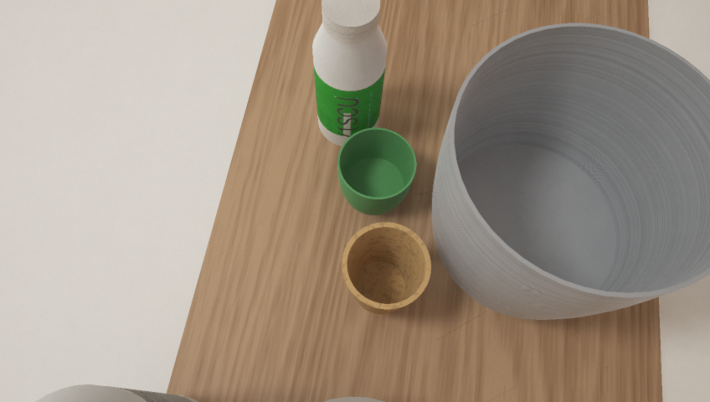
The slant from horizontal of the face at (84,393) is 61°.
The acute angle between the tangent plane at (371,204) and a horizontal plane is 88°.
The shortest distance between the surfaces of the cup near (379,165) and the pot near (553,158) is 0.5 in.
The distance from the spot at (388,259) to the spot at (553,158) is 5.4 in.
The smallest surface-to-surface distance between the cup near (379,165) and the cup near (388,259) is 0.8 in.
